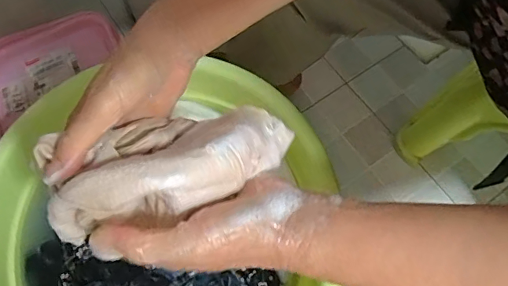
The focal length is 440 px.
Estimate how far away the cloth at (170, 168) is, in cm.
29.1
